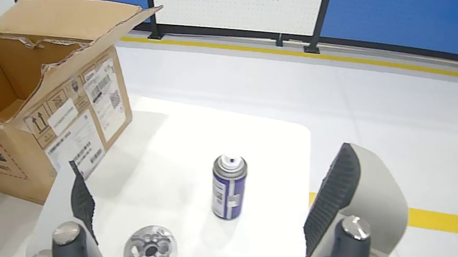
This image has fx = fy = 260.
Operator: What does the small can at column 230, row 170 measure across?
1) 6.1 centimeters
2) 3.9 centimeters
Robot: 2) 3.9 centimeters
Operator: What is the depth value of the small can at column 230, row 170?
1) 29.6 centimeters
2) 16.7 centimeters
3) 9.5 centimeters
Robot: 1) 29.6 centimeters
